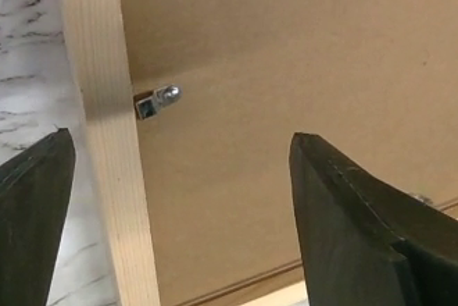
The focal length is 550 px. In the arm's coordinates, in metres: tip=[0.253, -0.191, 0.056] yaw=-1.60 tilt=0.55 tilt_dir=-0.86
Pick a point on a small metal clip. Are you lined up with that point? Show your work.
Small metal clip: pixel (154, 100)
Where the gripper would land: (147, 92)
Error right in the image: about 0.002 m
Error up in the image: about -0.003 m
Image right, in the arm's axes = (cos(yaw), sin(yaw)) = (cos(-1.60), sin(-1.60)) = (-0.029, -1.000)
Image up, in the arm's axes = (-sin(yaw), cos(yaw)) = (1.000, -0.029)
Move = error right * image right + error up * image up = 0.002 * (-0.029, -1.000) + (-0.003) * (1.000, -0.029) = (-0.003, -0.002) m
New position = tip + move = (0.253, -0.191) + (-0.003, -0.002) = (0.250, -0.193) m
Distance to move = sqrt((-0.003)^2 + (-0.002)^2) = 0.004 m
Lined up (within 0.02 m)? 0.004 < 0.02, so yes
